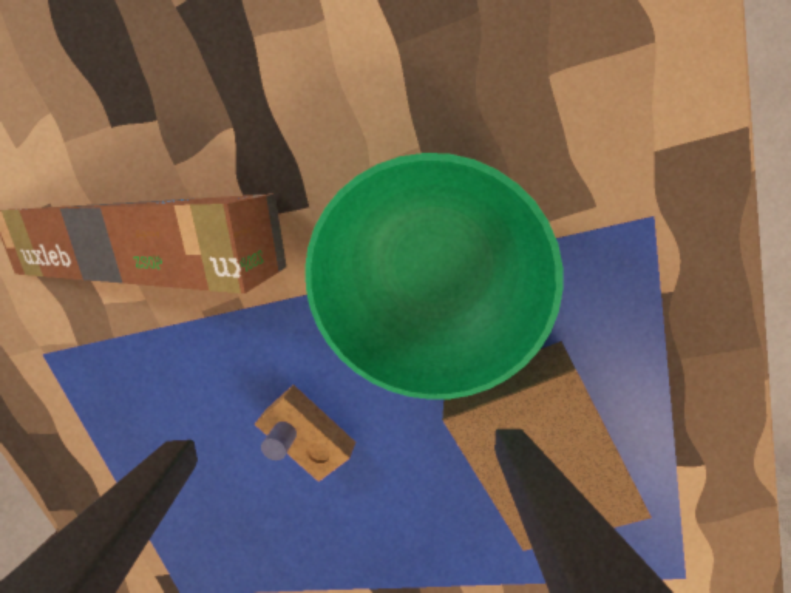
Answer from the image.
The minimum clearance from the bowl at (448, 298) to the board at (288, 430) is 75mm.
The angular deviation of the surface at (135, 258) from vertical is 76 deg.
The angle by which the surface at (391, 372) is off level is 78 deg.
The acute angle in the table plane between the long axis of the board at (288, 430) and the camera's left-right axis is 45 deg.
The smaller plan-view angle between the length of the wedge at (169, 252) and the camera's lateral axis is 4 deg.
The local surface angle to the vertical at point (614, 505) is 90 deg.
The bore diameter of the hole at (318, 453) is 17mm.
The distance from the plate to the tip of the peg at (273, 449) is 18mm.
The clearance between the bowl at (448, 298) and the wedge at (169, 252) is 32mm.
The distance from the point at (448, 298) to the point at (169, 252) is 155mm.
